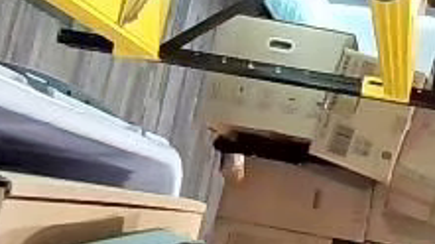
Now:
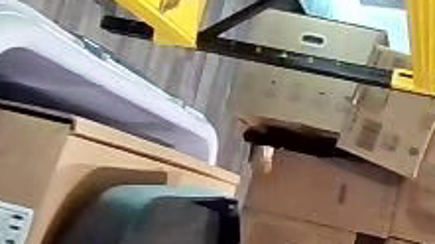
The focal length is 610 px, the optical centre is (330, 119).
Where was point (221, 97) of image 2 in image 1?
[188, 107]
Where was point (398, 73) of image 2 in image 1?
[368, 81]
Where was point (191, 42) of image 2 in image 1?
[154, 54]
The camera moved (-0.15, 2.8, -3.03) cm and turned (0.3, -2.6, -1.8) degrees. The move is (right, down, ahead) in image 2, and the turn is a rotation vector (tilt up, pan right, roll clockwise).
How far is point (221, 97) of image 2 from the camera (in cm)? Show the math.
Same point in image 1: (188, 107)
Lens distortion: small
Without the rotation = (188, 107) rotated by (-0.3, 2.6, 1.8) degrees = (217, 106)
Parallax in y = 106 − 97 = 9 px, too small to triangulate
Depth ≈ 184.5 cm
